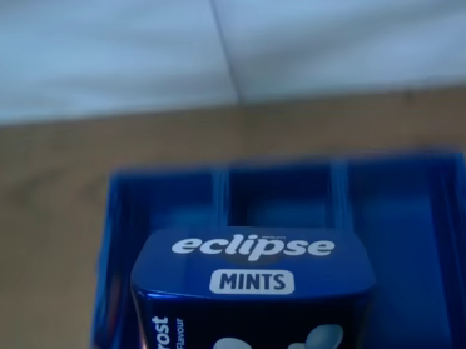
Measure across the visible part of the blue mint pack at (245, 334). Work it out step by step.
Real size: about 3.2 cm
Opposite edges: (145, 333), (357, 336)
Apparent size = sqrt((357 - 145)^2 + (336 - 333)^2) = 212 px
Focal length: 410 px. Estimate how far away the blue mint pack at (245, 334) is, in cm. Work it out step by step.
Depth = focal length * real size / apparent size = 410 * 3.2 / 212 = 6.2 cm
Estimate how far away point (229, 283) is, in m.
0.061
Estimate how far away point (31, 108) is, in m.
0.467
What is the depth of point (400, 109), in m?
0.444
